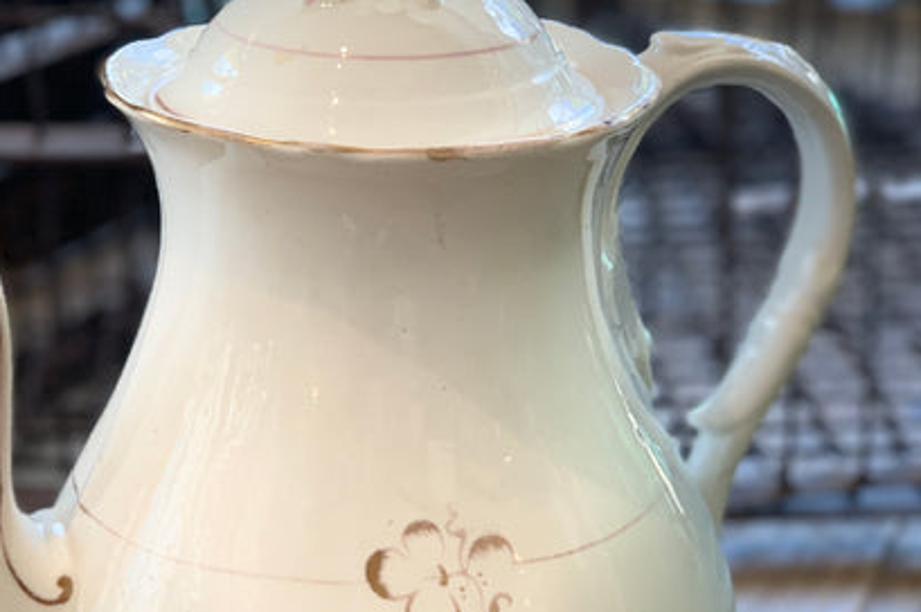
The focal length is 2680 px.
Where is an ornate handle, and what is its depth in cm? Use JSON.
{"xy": [800, 248], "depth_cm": 64.5}
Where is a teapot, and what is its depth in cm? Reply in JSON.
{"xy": [365, 455], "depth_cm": 56.6}
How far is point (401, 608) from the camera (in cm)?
56.2
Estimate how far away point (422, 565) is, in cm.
56.3
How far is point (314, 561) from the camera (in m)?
0.564
